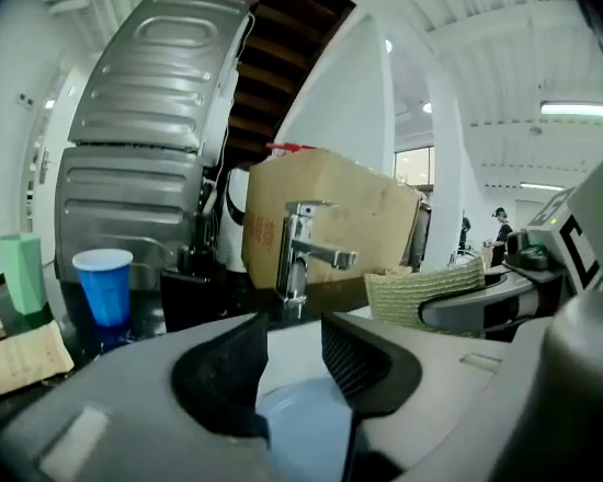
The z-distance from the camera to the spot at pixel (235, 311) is 9 inches.
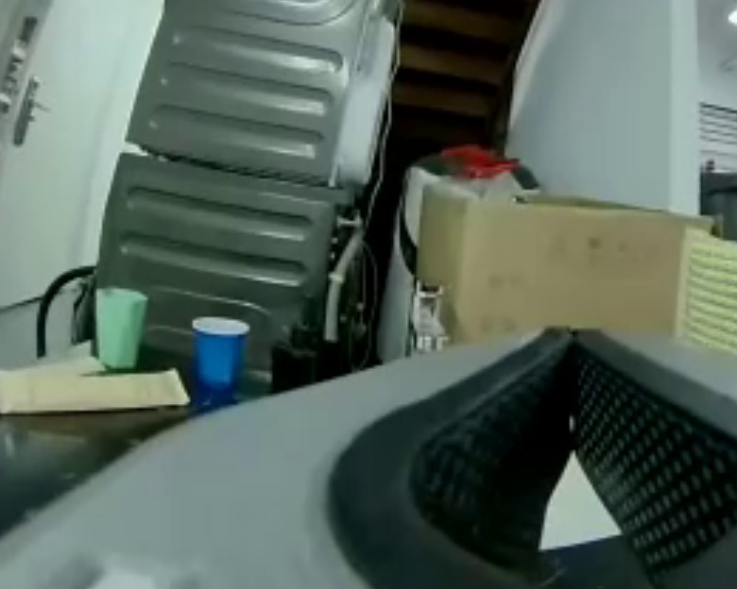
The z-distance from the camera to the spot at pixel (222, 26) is 35 inches.
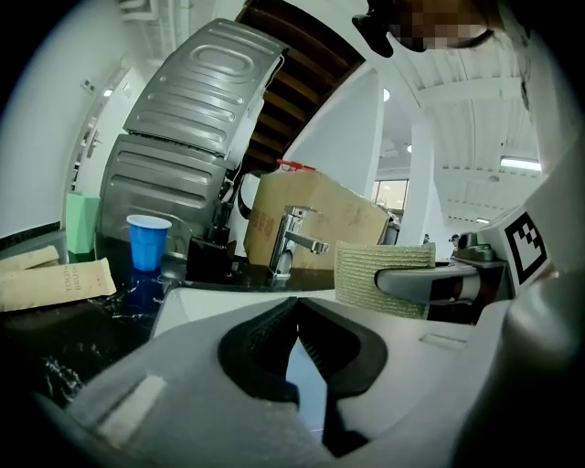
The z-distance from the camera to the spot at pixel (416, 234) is 45 inches.
